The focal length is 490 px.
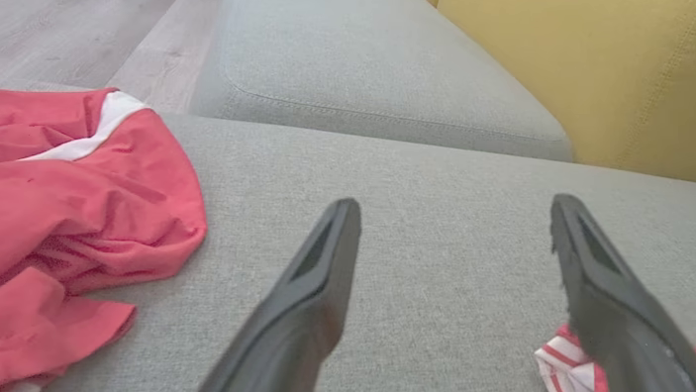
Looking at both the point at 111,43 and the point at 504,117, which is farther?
the point at 111,43

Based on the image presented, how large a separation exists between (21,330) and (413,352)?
0.163 m

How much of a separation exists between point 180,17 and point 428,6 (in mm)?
1014

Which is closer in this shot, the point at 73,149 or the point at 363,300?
the point at 363,300

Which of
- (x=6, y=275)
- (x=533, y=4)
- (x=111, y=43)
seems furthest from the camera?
(x=111, y=43)

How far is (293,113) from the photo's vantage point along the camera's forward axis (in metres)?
0.611

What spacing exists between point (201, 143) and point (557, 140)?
0.542m

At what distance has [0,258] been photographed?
21.8 centimetres

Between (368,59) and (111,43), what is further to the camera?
(111,43)

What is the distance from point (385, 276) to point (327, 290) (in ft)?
0.706

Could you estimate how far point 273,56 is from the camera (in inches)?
26.41

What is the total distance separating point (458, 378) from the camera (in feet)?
0.801

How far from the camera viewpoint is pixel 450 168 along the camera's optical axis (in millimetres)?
441

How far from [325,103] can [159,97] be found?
0.785 metres

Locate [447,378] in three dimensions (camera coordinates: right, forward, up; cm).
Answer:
(5.0, 24.3, -9.2)

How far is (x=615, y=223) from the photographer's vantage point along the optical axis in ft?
1.313

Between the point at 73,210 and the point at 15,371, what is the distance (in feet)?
0.252

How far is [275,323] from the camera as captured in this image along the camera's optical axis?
0.258 ft

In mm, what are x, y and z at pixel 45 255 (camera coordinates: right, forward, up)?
(-131, 243, -26)

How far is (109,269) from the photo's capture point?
25.4cm

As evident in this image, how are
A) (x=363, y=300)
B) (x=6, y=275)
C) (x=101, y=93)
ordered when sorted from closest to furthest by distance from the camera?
(x=6, y=275) < (x=363, y=300) < (x=101, y=93)

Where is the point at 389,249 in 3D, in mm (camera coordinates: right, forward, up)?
(28, 317, -35)

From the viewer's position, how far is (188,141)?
406 millimetres
